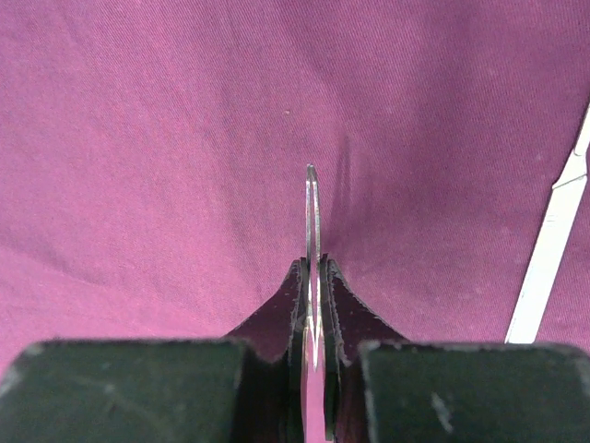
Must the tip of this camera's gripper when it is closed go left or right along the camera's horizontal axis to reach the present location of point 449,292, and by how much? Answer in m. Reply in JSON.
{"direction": "right", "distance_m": 0.053}

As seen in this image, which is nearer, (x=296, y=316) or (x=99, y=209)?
(x=296, y=316)

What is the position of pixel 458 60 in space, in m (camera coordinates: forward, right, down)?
(0.116, 0.049, -0.048)

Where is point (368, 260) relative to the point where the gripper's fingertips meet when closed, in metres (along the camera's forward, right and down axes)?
(0.005, 0.021, -0.002)

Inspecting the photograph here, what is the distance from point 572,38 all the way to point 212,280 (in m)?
0.154

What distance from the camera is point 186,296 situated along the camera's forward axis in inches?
7.25

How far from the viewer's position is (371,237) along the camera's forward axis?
0.150 meters

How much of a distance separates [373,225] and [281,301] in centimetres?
5.9

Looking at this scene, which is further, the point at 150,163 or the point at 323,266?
the point at 150,163

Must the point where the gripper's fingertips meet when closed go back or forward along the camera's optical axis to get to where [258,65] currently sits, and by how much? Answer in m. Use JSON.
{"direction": "back", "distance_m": 0.020}

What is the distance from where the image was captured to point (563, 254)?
0.135m

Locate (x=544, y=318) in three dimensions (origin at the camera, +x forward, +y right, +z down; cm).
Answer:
(14.9, 9.8, 3.8)

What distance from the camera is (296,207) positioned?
0.494ft

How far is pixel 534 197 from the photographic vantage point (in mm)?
129

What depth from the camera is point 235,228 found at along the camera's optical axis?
0.528ft

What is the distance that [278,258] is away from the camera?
0.536ft

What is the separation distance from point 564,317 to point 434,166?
0.081 meters

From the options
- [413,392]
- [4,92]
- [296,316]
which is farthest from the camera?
[4,92]

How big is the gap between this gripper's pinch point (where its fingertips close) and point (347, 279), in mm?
18

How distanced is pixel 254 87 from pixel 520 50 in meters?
0.082

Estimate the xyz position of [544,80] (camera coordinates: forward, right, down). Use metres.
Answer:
(0.113, 0.074, -0.042)

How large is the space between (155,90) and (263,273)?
81 mm

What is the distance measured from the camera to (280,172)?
14.6 cm

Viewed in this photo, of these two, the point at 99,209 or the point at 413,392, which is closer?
the point at 413,392

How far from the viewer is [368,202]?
0.470 feet

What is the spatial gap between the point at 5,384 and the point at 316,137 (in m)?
0.115

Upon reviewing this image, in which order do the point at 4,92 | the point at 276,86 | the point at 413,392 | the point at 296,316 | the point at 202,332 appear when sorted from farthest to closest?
the point at 202,332 → the point at 4,92 → the point at 276,86 → the point at 296,316 → the point at 413,392
